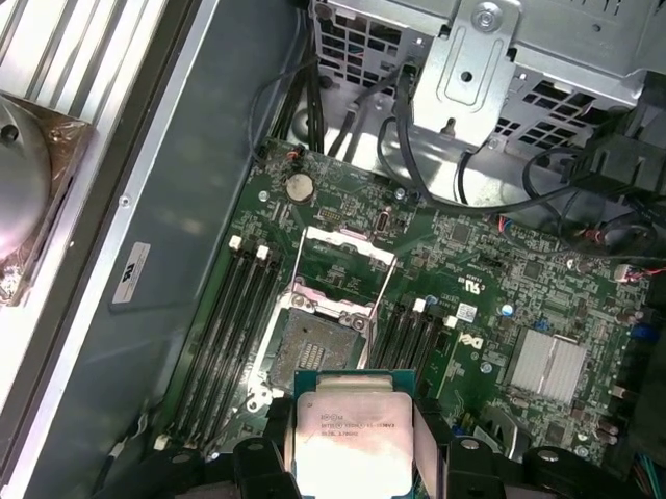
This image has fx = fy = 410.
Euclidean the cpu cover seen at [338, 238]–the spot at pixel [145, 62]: 5.5 inches
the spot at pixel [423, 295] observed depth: 11.8 inches
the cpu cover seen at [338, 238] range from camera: 10.1 inches
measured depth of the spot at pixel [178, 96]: 6.3 inches
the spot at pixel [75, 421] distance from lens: 7.6 inches
